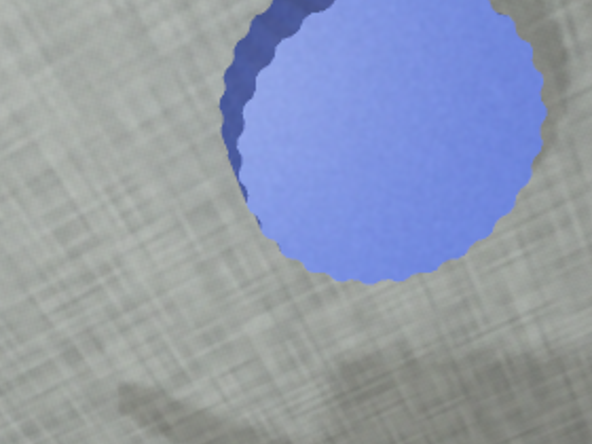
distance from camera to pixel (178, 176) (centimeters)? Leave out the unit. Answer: 14.6
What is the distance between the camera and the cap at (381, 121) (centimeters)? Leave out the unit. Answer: 12.2
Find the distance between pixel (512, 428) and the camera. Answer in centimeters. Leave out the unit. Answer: 18.1
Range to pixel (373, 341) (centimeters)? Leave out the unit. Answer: 16.7
